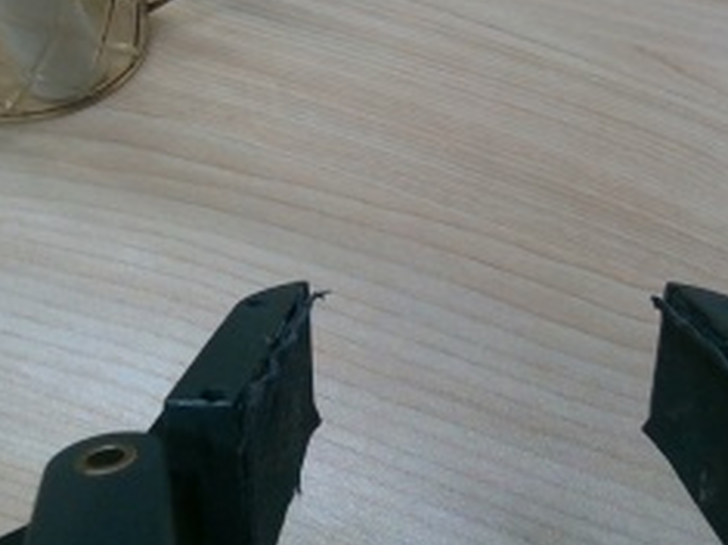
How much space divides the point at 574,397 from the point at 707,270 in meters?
0.055

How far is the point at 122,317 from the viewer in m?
0.176

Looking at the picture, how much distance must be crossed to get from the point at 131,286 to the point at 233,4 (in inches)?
4.73

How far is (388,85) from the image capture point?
22.0 cm

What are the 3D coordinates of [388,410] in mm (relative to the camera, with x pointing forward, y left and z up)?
(157, -6, -32)

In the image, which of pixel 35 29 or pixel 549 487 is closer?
pixel 549 487

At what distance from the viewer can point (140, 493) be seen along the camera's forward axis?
0.213ft

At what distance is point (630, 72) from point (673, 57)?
0.061ft

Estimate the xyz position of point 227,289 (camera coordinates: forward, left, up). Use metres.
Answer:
(0.179, 0.035, -0.005)

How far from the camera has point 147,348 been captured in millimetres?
171

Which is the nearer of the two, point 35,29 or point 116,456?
point 116,456

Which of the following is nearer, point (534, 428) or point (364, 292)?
point (534, 428)

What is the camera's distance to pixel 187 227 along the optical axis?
0.628 ft

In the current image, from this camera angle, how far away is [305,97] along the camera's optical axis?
218mm

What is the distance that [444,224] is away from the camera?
0.187 meters

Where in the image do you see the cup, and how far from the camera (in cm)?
(4, 10), 19.0 cm

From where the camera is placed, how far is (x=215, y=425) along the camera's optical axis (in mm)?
72

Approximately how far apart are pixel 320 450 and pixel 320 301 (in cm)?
4.0
